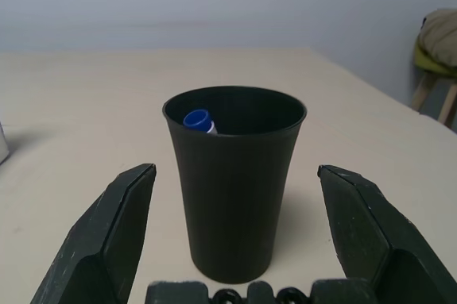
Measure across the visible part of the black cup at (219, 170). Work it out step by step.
Real size ~ 13.1 cm
Edges: (197, 266), (240, 86)
Size in pixels = sqrt((240 - 197)**2 + (266 - 86)**2) = 185 px
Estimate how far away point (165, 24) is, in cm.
132.5
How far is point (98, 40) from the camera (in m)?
1.349
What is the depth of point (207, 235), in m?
0.199
